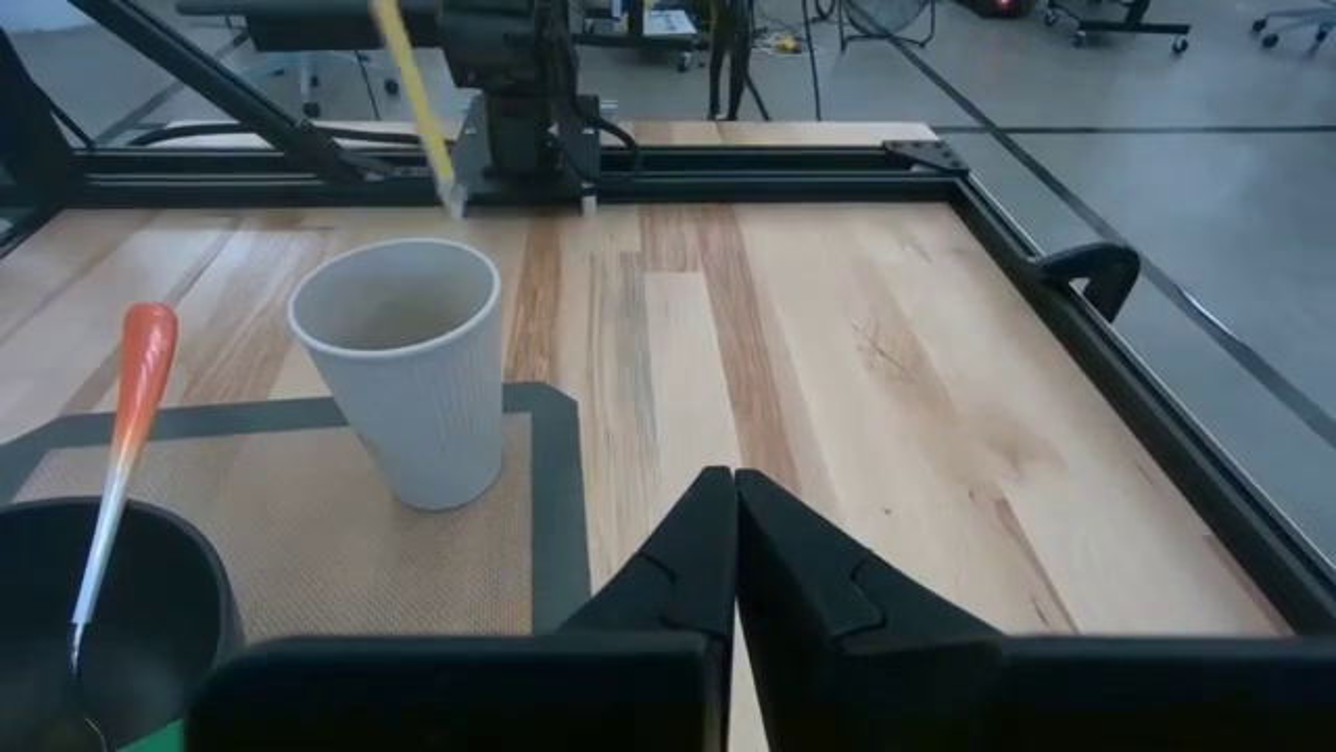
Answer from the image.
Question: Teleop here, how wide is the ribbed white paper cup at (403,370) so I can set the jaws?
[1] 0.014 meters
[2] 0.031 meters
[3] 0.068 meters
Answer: [3] 0.068 meters

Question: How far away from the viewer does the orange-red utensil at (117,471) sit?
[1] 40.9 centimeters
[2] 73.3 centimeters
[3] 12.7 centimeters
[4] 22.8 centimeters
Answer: [4] 22.8 centimeters

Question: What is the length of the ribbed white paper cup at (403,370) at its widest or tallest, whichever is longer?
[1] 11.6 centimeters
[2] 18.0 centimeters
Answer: [1] 11.6 centimeters

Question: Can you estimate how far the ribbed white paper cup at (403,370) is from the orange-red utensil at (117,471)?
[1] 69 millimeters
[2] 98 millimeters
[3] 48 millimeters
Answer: [2] 98 millimeters

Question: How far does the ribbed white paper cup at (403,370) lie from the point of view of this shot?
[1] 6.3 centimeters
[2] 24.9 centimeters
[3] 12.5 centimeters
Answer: [2] 24.9 centimeters

